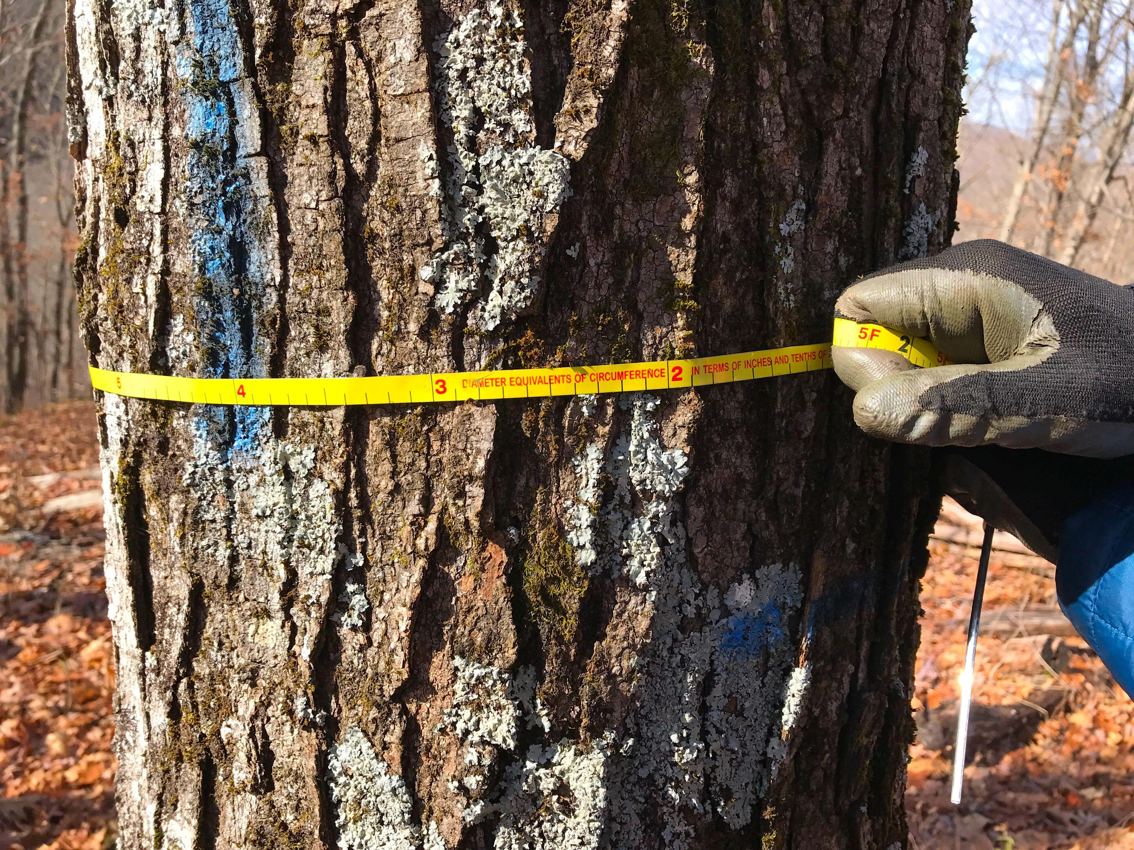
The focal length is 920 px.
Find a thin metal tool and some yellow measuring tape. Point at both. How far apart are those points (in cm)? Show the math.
Thin metal tool: pixel (970, 665), depth ≈ 35.3 cm
Yellow measuring tape: pixel (513, 380), depth ≈ 29.8 cm
Gap in the image plane ≈ 20.3 cm
Depth gap = 35.3 − 29.8 = 5.5 cm
Straight-line distance = √(gap in the image plane² + depth gap²) = √(20.3² + 5.5²) = 21.0 cm
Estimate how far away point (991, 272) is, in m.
0.313
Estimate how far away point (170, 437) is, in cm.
32.5
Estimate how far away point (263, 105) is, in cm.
29.6
